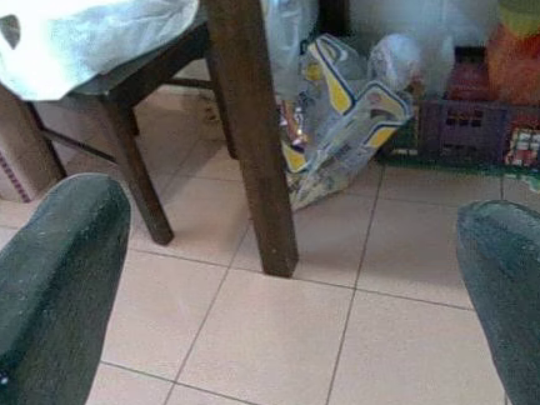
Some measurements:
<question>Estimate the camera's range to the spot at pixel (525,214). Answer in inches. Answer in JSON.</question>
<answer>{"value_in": 3.5}</answer>
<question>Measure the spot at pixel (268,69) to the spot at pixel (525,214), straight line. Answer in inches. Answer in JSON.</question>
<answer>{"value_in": 27.1}</answer>
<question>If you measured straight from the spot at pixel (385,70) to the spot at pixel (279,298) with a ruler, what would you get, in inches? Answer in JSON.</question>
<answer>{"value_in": 21.0}</answer>
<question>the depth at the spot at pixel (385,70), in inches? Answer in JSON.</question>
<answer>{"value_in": 43.1}</answer>
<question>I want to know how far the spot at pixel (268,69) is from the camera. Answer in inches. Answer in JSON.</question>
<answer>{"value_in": 29.4}</answer>
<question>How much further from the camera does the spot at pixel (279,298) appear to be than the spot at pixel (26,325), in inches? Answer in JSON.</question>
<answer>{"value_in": 37.3}</answer>
